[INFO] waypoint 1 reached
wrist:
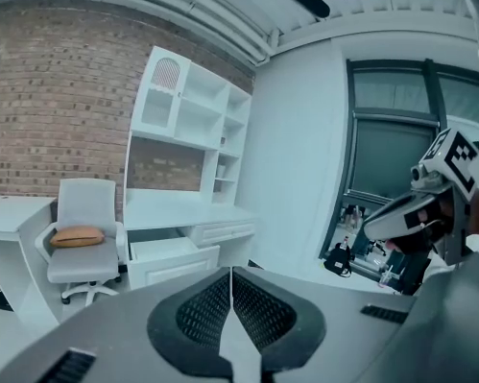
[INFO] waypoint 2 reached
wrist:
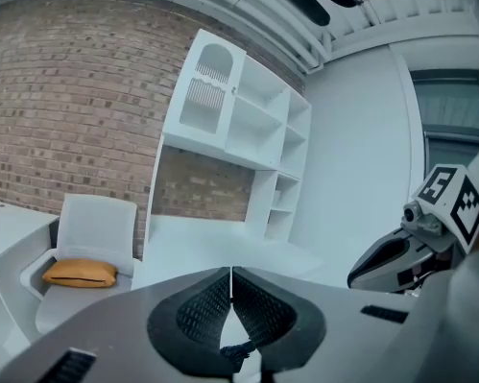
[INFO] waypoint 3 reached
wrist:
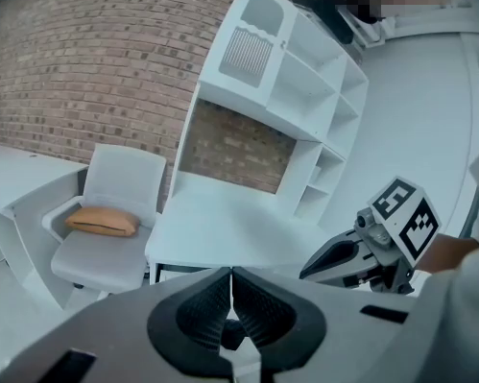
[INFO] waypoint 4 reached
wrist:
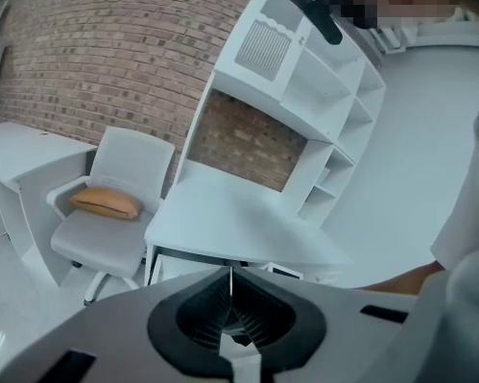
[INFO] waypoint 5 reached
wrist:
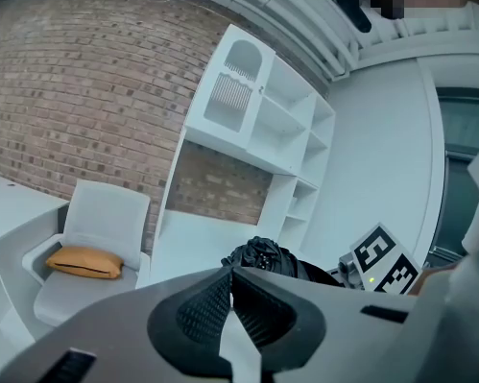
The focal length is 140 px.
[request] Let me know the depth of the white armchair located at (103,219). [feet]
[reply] 1.9 feet from the camera.
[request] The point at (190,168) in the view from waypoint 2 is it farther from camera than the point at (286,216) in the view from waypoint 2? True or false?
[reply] false
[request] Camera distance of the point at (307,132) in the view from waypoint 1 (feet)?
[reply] Looks like 4.1 feet.
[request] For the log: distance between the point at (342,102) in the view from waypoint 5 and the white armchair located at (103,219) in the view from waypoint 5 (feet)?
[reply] 7.2 feet or so.
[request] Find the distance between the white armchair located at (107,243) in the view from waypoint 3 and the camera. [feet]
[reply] It's roughly 1.7 feet from the lens.
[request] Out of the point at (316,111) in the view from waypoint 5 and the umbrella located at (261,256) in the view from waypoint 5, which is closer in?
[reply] the umbrella located at (261,256) in the view from waypoint 5
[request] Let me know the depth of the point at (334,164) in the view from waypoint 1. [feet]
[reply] About 3.6 feet from the camera.
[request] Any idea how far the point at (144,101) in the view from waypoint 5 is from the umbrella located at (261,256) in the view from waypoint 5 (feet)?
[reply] About 3.2 feet apart.
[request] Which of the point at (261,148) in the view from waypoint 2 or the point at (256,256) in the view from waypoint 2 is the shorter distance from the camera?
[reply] Pretty sure it's the point at (256,256) in the view from waypoint 2.
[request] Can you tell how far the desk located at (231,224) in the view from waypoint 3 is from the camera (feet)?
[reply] About 1.9 feet from the camera.
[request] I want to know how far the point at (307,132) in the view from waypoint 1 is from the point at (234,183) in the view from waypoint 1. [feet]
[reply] The distance is about 2.8 feet.
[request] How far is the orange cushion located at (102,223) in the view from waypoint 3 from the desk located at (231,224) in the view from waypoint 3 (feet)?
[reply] I get 2.1 feet.
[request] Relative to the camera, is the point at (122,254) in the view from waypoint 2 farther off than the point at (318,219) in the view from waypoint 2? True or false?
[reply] false
